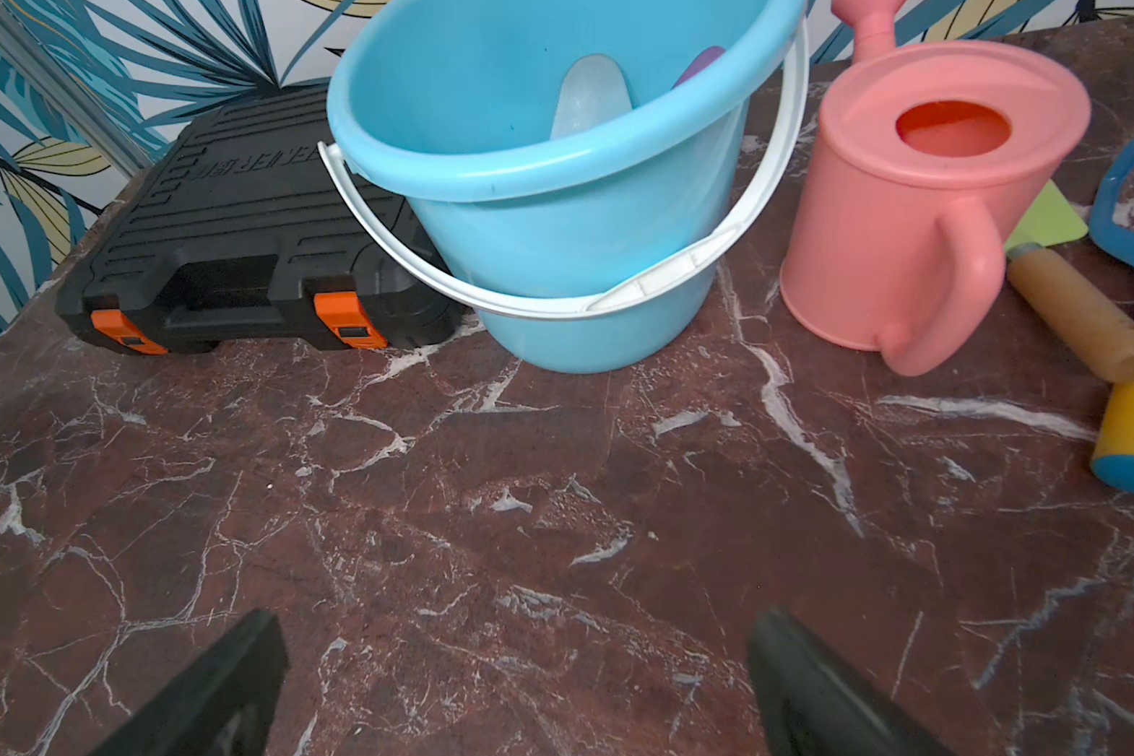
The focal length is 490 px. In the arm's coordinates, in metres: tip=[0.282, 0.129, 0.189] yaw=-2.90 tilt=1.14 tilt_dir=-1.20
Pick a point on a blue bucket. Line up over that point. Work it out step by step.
Blue bucket: pixel (583, 289)
Where the gripper would land: (611, 708)
Error right in the image ≈ 0.014 m (measured in the arm's xy plane; from this camera angle, the point appears left of the landing spot)
Error up in the image ≈ 0.152 m
Image right, in the arm's axes = (cos(yaw), sin(yaw)) = (cos(-2.90), sin(-2.90)) = (-0.971, -0.239)
Image up, in the arm's axes = (-sin(yaw), cos(yaw)) = (0.239, -0.971)
Move = error right × image right + error up × image up = 0.014 × (-0.971, -0.239) + 0.152 × (0.239, -0.971) = (0.023, -0.151) m
Target = tip + move = (0.282, 0.129) + (0.023, -0.151) = (0.305, -0.022) m
Length of the move = √(0.023² + (-0.151)²) = 0.153 m
Lined up before the move (within 0.02 m)? 0.153 ≥ 0.02, so no
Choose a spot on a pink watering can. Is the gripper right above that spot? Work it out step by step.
Pink watering can: pixel (905, 229)
Where the gripper would land: (611, 708)
Error right in the image ≈ 0.160 m
Error up in the image ≈ 0.161 m
Image right, in the arm's axes = (cos(yaw), sin(yaw)) = (cos(-2.90), sin(-2.90)) = (-0.971, -0.239)
Image up, in the arm's axes = (-sin(yaw), cos(yaw)) = (0.239, -0.971)
Move = error right × image right + error up × image up = 0.160 × (-0.971, -0.239) + 0.161 × (0.239, -0.971) = (-0.117, -0.195) m
Target = tip + move = (0.282, 0.129) + (-0.117, -0.195) = (0.165, -0.066) m
Length of the move = √((-0.117)² + (-0.195)²) = 0.227 m
Lined up (within 0.02 m)? 0.227 ≥ 0.02, so no
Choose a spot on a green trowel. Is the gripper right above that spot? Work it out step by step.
Green trowel: pixel (1078, 318)
Where the gripper would land: (611, 708)
Error right in the image ≈ 0.248 m
Error up in the image ≈ 0.146 m
Image right, in the arm's axes = (cos(yaw), sin(yaw)) = (cos(-2.90), sin(-2.90)) = (-0.971, -0.239)
Image up, in the arm's axes = (-sin(yaw), cos(yaw)) = (0.239, -0.971)
Move = error right × image right + error up × image up = 0.248 × (-0.971, -0.239) + 0.146 × (0.239, -0.971) = (-0.206, -0.201) m
Target = tip + move = (0.282, 0.129) + (-0.206, -0.201) = (0.076, -0.072) m
Length of the move = √((-0.206)² + (-0.201)²) = 0.288 m
Lined up (within 0.02 m)? 0.288 ≥ 0.02, so no
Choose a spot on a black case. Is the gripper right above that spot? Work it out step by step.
Black case: pixel (238, 229)
Where the gripper would land: (611, 708)
Error right in the image ≈ -0.260 m
Error up in the image ≈ 0.299 m
Image right, in the arm's axes = (cos(yaw), sin(yaw)) = (cos(-2.90), sin(-2.90)) = (-0.971, -0.239)
Image up, in the arm's axes = (-sin(yaw), cos(yaw)) = (0.239, -0.971)
Move = error right × image right + error up × image up = -0.260 × (-0.971, -0.239) + 0.299 × (0.239, -0.971) = (0.324, -0.228) m
Target = tip + move = (0.282, 0.129) + (0.324, -0.228) = (0.606, -0.099) m
Length of the move = √(0.324² + (-0.228)²) = 0.396 m
Lined up (within 0.02 m)? 0.396 ≥ 0.02, so no
